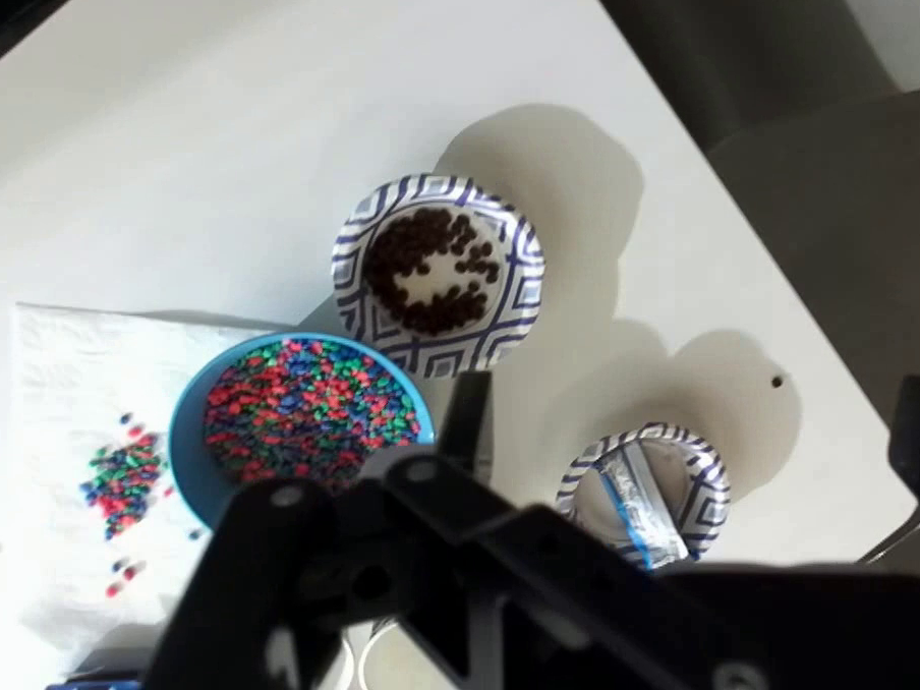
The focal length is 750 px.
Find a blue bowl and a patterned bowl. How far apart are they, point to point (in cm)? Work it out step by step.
Blue bowl: pixel (207, 487), depth ≈ 52.5 cm
Patterned bowl: pixel (451, 352), depth ≈ 55.8 cm
Gap across the image ≈ 19.2 cm
Depth gap = 55.8 - 52.5 = 3.3 cm
Distance = sqrt(gap across the image^2 + depth gap^2) = sqrt(19.2^2 + 3.3^2) = 19.5 cm
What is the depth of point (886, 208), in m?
1.455
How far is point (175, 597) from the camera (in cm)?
59.8
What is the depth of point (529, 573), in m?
0.086
